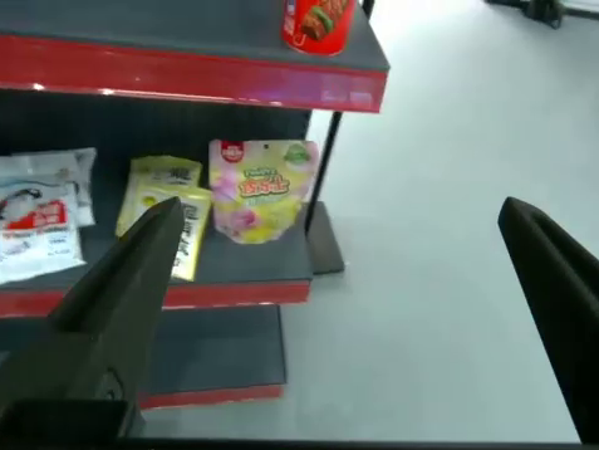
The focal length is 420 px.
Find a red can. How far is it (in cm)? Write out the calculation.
Position in the image: (304, 23)
Endpoints: (283, 27), (349, 27)
Size in the image = 349 - 283 = 66 px
Physical size ≈ 6.3 cm
Distance = focal length · physical size / size in the image = 420 · 6.3 / 66 = 40.1 cm
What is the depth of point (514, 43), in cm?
274.6
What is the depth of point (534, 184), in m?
1.955
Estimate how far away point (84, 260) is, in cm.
67.5
